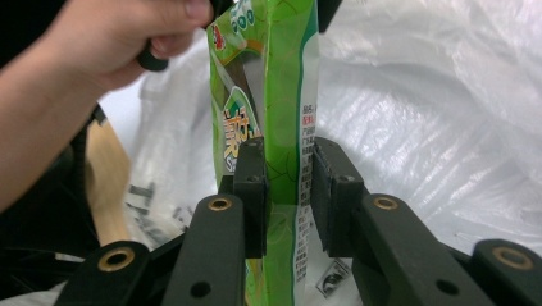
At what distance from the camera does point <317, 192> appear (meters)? Point <317, 192> sits about 0.086 m away.
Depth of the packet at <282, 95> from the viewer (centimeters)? Close to 8.0 cm.
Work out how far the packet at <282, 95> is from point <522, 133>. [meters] About 0.136 m apart.
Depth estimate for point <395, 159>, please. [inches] Approximately 6.5 in.
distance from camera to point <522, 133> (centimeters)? It's about 13.9 cm away.
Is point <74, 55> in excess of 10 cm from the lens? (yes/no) Yes
